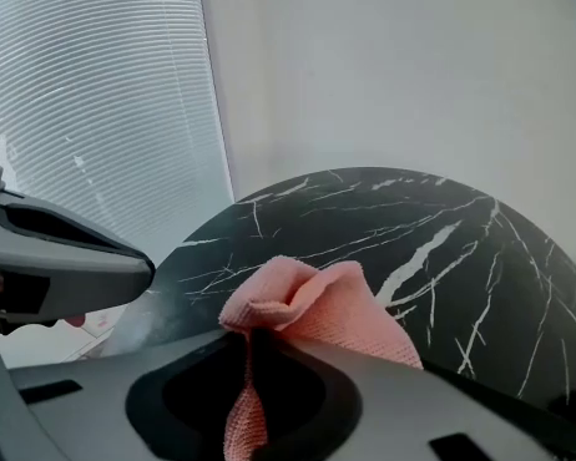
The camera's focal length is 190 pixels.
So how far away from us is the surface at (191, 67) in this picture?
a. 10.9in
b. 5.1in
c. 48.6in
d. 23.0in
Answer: d
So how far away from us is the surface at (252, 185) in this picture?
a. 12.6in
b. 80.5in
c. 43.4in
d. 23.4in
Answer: c
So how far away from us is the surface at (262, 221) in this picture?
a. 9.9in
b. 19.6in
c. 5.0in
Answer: a
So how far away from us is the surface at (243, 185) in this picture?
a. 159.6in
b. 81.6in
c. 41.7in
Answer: c
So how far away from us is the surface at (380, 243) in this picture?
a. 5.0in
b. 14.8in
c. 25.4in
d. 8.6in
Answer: d
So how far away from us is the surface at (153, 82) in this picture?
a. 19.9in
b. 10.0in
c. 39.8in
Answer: a
